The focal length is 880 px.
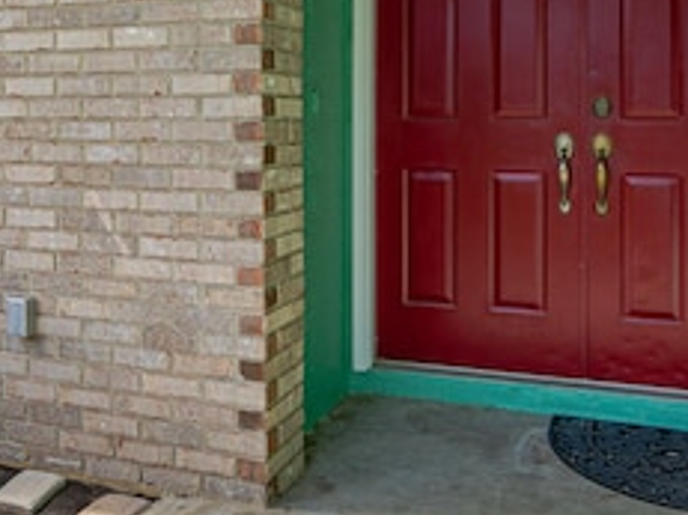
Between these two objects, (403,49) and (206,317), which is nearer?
(206,317)

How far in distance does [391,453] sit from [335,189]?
3.15 feet

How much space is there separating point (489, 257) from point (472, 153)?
1.33 ft

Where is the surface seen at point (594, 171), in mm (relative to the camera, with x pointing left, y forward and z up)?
(-909, 3250, 328)

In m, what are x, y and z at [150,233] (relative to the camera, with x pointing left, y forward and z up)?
(0.61, 2.76, 0.08)

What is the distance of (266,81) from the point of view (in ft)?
8.52

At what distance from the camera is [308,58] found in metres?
3.05

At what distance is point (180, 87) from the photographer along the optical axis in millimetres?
2655

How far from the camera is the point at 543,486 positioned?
2874 millimetres

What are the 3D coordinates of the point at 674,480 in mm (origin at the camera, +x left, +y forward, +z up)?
(-1012, 2907, -664)

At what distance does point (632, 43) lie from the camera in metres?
3.13

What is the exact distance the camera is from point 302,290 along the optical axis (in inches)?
117

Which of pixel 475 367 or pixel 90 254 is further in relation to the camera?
pixel 475 367

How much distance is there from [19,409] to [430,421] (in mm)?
1435

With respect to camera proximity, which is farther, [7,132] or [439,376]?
[439,376]

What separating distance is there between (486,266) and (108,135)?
1.53 meters

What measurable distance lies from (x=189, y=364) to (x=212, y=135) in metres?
0.71

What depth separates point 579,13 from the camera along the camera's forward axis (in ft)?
10.4

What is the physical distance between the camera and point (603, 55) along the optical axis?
3.17 meters

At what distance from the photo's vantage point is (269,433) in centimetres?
275

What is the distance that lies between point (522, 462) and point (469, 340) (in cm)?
62
